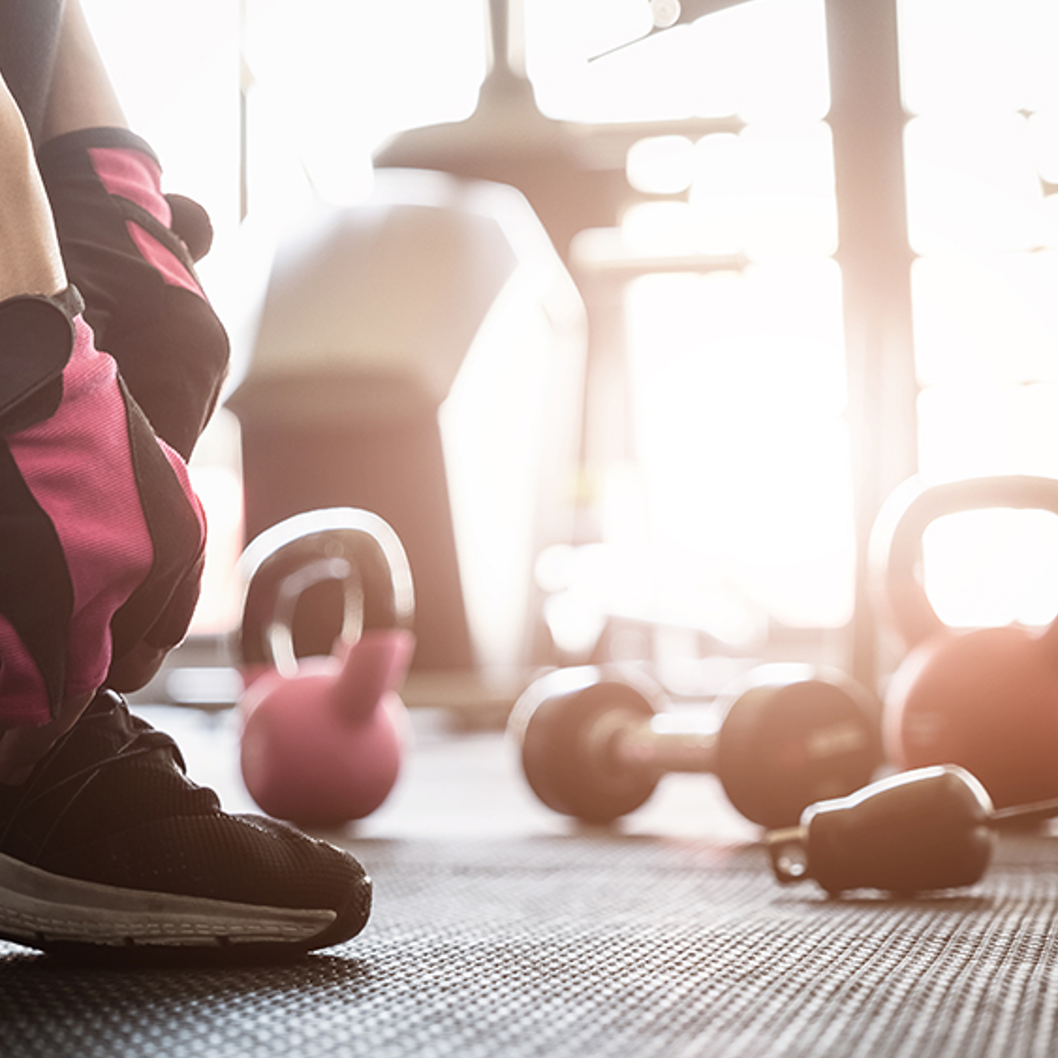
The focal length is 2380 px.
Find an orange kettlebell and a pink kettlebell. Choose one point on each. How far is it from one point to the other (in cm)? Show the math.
Orange kettlebell: at (1008, 668), depth ≈ 134.7 cm
Pink kettlebell: at (335, 694), depth ≈ 145.2 cm
Difference in the image plane ≈ 37.8 cm
Depth difference = 145.2 - 134.7 = 10.5 cm
Straight-line distance = √(difference in the image plane² + depth difference²) = √(37.8² + 10.5²) = 39.2 cm
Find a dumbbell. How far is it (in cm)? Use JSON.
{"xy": [748, 748], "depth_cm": 132.1}
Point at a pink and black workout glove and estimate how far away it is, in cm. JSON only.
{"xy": [49, 502], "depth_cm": 78.0}
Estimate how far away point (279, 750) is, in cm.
145.5
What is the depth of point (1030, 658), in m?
1.348
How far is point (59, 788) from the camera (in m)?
0.869
